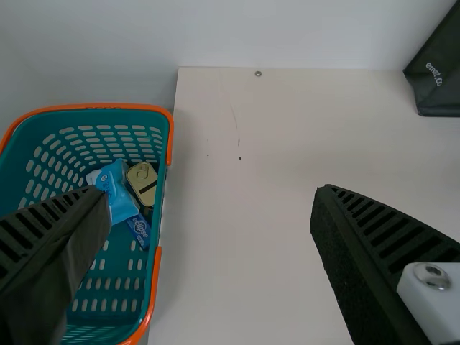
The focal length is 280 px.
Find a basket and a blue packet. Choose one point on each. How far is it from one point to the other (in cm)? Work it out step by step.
Basket: at (50, 149), depth ≈ 51.8 cm
Blue packet: at (109, 180), depth ≈ 56.7 cm
Offset across the image ≈ 10.8 cm
Depth offset = 56.7 - 51.8 = 4.9 cm
Distance = sqrt(offset across the image^2 + depth offset^2) = sqrt(10.8^2 + 4.9^2) = 11.9 cm
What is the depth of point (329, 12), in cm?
49.7
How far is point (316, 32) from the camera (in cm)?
53.2
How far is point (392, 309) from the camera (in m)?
0.062
